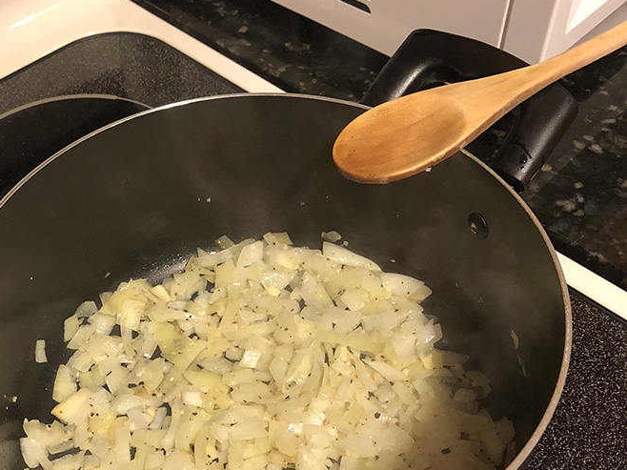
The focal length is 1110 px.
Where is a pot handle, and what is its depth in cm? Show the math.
Pixel: (474, 64)
Edge pixels: (397, 49), (557, 140)
Size in pixels = sqrt((557 - 397)^2 + (140 - 49)^2) = 184 px
True size: about 8.2 cm
Depth = focal length * true size / size in pixels = 1110 * 8.2 / 184 = 49.5 cm
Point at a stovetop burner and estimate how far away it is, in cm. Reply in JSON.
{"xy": [12, 155], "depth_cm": 59.0}
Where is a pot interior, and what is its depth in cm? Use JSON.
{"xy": [241, 195], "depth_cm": 56.7}
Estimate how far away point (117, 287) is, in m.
0.57
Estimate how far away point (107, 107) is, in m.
0.61
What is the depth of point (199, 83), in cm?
61.4
